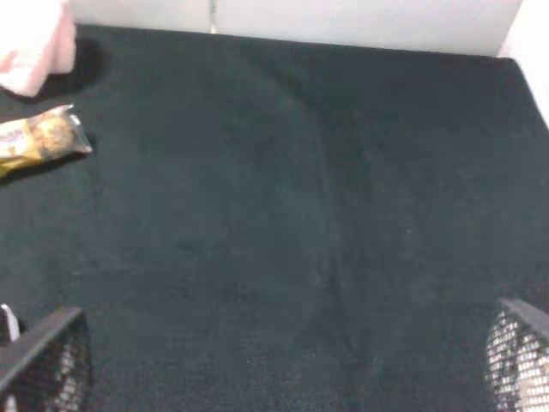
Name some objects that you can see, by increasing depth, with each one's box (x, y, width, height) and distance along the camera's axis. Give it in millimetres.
1. yellow snack packet: [0, 106, 92, 72]; 489 mm
2. pink cloth: [0, 0, 75, 97]; 534 mm

